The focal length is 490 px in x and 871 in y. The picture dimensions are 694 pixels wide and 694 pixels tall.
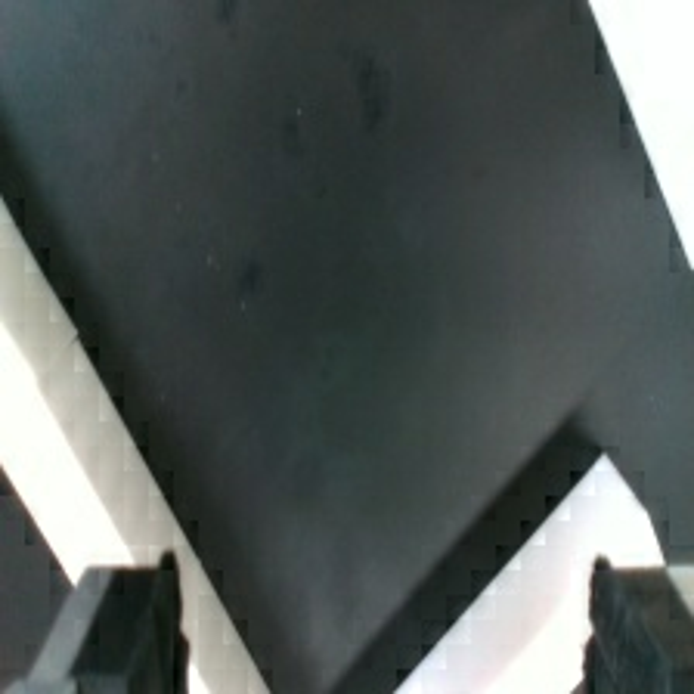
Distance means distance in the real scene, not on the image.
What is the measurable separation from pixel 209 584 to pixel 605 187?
7.24 inches

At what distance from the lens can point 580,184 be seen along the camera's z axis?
0.189m

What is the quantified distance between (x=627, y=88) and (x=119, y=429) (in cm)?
20.7

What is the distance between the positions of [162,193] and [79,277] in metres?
0.037

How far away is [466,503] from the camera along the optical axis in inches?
8.20

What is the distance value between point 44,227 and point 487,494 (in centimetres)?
18.4

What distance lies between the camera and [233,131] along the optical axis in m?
0.180

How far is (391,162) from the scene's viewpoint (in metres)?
0.184

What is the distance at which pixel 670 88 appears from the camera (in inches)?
7.23

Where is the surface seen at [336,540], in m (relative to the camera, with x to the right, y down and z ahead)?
(-0.007, 0.048, 0.208)

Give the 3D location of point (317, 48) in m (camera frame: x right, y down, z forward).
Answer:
(-0.012, -0.059, 0.176)

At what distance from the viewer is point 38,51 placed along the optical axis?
0.172 meters

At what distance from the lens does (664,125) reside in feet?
0.610

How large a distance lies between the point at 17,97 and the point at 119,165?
1.44 inches

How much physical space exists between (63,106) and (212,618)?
124mm

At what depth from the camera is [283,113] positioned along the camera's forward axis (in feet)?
0.588

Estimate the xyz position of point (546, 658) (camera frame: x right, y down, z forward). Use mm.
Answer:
(77, 70, 193)

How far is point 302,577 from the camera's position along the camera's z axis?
0.689 feet
